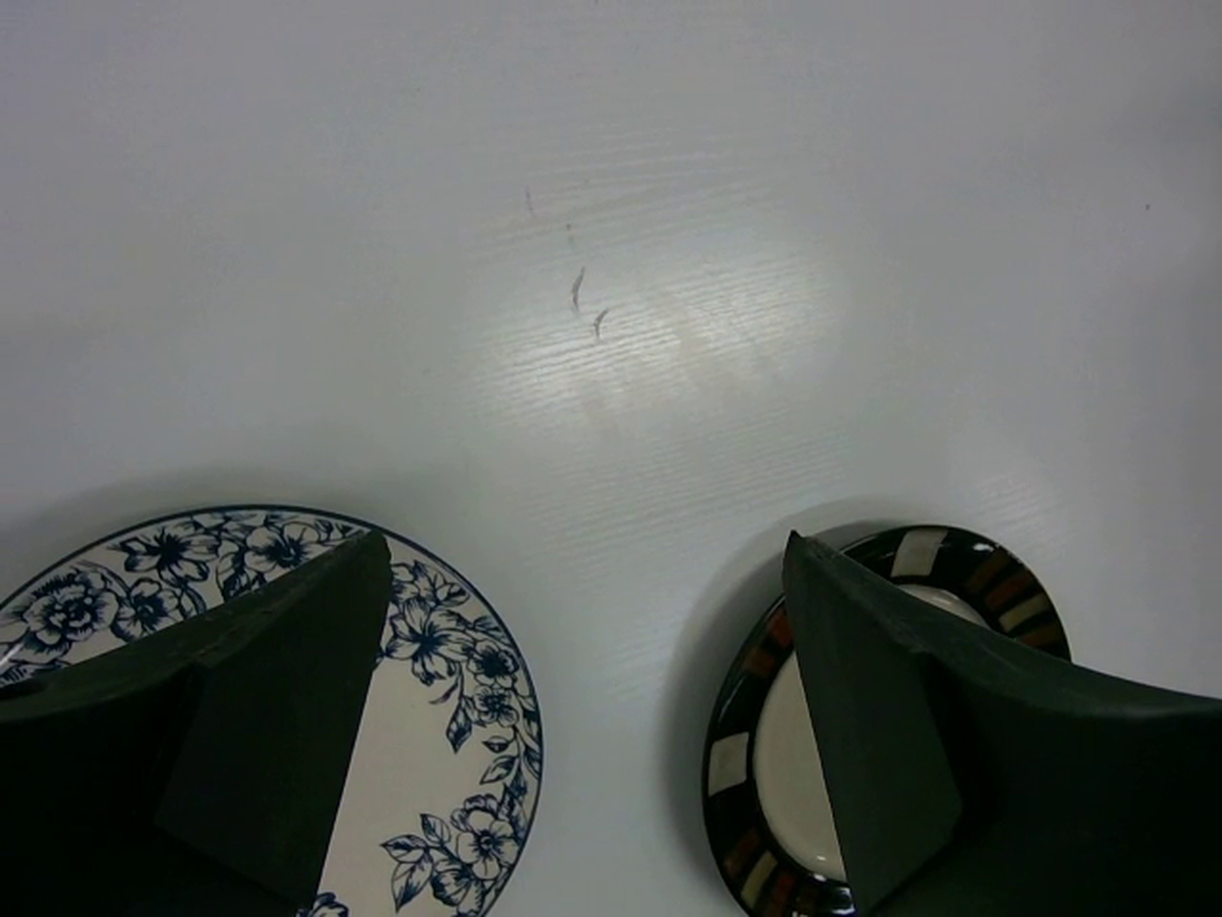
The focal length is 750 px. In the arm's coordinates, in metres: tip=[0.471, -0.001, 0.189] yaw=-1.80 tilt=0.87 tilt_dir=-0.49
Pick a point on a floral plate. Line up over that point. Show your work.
Floral plate: at (451, 734)
Spot straight below the gripper: (480, 490)
Gap right in the image ≈ -0.013 m
Gap up in the image ≈ -0.103 m
Image right, in the arm's axes = (cos(yaw), sin(yaw)) = (cos(-1.80), sin(-1.80)) = (-0.227, -0.974)
Image up, in the arm's axes = (-sin(yaw), cos(yaw)) = (0.974, -0.227)
Move = gap right × image right + gap up × image up = -0.013 × (-0.227, -0.974) + (-0.103) × (0.974, -0.227) = (-0.097, 0.036) m
Target = tip + move = (0.471, -0.001) + (-0.097, 0.036) = (0.374, 0.035) m
Distance to move = √((-0.097)² + 0.036²) = 0.103 m
Lined up before moving (within 0.02 m)? 0.103 ≥ 0.02, so no
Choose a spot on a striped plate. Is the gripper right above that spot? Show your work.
Striped plate: at (957, 562)
Spot straight below the gripper: (480, 490)
Gap right in the image ≈ 0.238 m
Gap up in the image ≈ -0.043 m
Image right, in the arm's axes = (cos(yaw), sin(yaw)) = (cos(-1.80), sin(-1.80)) = (-0.227, -0.974)
Image up, in the arm's axes = (-sin(yaw), cos(yaw)) = (0.974, -0.227)
Move = gap right × image right + gap up × image up = 0.238 × (-0.227, -0.974) + (-0.043) × (0.974, -0.227) = (-0.096, -0.222) m
Target = tip + move = (0.471, -0.001) + (-0.096, -0.222) = (0.375, -0.223) m
Distance to move = √((-0.096)² + (-0.222)²) = 0.242 m
Lined up (within 0.02 m)? 0.242 ≥ 0.02, so no
